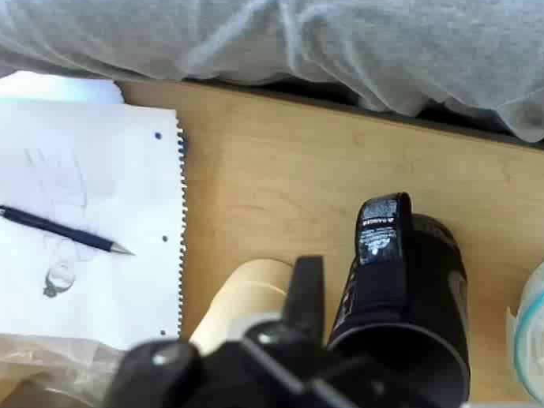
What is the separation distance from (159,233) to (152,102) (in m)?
0.119

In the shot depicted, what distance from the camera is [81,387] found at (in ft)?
2.098

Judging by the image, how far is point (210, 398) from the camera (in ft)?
0.372

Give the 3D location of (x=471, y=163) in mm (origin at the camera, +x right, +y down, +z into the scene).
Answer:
(165, -34, 462)

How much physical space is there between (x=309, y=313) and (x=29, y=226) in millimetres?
498

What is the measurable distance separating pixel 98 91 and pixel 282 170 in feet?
0.546

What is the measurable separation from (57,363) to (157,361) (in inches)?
22.64

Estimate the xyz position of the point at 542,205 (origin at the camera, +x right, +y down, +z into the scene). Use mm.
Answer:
(226, 1, 457)

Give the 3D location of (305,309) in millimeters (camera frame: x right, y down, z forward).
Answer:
(8, 24, 129)

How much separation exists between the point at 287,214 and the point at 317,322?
400 millimetres

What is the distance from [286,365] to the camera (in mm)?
105

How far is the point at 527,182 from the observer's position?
0.454 metres

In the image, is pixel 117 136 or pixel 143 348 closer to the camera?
pixel 143 348

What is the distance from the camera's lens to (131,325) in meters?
0.591

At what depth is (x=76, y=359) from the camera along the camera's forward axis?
0.623 metres

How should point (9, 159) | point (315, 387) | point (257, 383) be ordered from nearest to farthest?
point (315, 387) → point (257, 383) → point (9, 159)

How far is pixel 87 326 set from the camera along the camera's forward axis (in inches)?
23.75

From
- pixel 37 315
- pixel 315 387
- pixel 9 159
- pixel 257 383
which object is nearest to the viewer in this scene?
pixel 315 387

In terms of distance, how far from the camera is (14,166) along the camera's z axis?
555 mm

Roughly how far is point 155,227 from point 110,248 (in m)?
0.048

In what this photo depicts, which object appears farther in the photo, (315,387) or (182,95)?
(182,95)

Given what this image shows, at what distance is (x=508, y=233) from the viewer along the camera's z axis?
0.476 m
